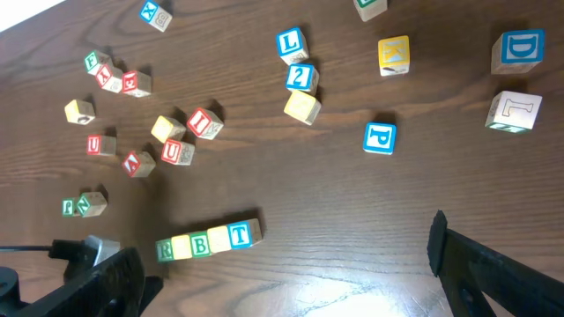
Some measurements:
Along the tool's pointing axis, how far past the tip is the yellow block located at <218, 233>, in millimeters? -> 216
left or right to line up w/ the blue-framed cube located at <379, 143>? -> right
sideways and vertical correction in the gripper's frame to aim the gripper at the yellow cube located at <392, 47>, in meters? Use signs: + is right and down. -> [+0.117, -0.052]
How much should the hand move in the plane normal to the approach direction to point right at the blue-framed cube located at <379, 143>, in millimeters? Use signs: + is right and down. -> [+103, +40]
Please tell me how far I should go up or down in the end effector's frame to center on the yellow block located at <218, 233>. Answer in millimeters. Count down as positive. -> +167
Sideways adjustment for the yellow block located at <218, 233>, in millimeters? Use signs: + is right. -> -79
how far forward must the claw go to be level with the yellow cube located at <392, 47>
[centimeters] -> 24.9
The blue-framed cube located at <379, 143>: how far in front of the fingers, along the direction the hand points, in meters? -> 0.206
